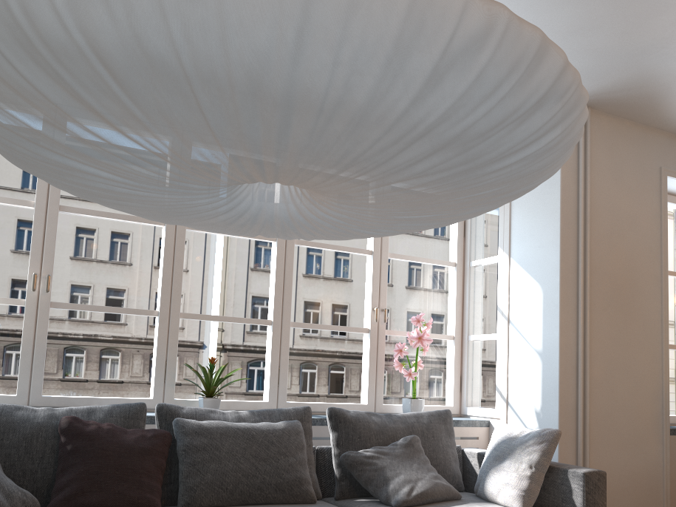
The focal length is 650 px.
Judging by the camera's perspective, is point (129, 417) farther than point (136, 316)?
No

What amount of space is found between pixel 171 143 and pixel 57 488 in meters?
2.00

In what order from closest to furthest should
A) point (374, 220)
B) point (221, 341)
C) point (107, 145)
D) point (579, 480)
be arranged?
point (107, 145) → point (374, 220) → point (579, 480) → point (221, 341)

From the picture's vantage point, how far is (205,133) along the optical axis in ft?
3.99

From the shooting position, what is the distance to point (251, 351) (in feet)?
176

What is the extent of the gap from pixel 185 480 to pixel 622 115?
11.2 ft

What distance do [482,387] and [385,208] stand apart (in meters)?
50.1

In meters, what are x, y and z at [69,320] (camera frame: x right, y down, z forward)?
(-22.60, 5.65, 55.16)

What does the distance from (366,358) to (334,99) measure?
1795 centimetres

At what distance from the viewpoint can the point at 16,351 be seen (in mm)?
53962

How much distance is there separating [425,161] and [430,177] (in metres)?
0.07

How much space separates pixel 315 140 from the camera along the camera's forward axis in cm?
122

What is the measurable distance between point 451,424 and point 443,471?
1.08ft

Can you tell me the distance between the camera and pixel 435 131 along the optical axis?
48.3 inches

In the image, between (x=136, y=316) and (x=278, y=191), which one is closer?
(x=278, y=191)

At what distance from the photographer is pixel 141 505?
2671 mm

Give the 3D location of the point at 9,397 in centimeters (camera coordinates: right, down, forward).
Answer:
(-169, 74, 336)

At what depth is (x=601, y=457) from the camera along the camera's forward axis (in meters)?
3.81

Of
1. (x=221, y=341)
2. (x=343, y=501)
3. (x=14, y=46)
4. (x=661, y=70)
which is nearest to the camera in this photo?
(x=14, y=46)

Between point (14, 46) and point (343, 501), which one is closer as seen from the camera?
point (14, 46)

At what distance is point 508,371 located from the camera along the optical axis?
13.6 feet

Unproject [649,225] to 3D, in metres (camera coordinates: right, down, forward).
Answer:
(2.04, -0.19, 4.28)

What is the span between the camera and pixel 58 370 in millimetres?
54160
